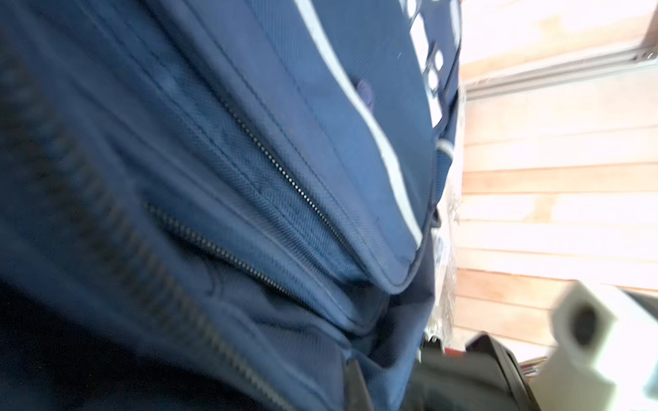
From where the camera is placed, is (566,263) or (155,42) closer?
(155,42)

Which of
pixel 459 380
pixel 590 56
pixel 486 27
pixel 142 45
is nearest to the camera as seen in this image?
pixel 142 45

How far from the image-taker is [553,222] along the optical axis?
2.156 ft

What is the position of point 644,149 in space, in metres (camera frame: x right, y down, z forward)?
(0.662, -0.109, 0.589)

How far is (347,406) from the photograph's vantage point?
0.234 feet

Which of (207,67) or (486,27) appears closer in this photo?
(207,67)

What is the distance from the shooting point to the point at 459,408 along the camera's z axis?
141 mm

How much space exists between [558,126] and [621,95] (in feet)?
0.395

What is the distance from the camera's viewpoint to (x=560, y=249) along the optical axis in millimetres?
641

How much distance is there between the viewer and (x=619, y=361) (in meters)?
0.115

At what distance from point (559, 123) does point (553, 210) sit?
19.6cm

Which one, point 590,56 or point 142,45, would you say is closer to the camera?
point 142,45

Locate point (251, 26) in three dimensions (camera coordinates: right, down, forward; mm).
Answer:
(-21, -44, 78)

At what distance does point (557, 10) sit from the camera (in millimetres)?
549

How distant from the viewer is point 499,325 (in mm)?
681

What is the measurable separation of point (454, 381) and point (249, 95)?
16.5 centimetres

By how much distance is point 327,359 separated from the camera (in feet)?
0.308

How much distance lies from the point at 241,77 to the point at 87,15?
31 mm

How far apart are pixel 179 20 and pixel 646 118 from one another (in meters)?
0.890

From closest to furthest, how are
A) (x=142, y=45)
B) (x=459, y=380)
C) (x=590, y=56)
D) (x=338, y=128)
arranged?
1. (x=142, y=45)
2. (x=338, y=128)
3. (x=459, y=380)
4. (x=590, y=56)

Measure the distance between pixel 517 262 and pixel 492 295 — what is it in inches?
3.78

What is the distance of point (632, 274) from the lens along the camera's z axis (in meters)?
0.568

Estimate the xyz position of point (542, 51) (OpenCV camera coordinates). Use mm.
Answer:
(487, -329, 649)
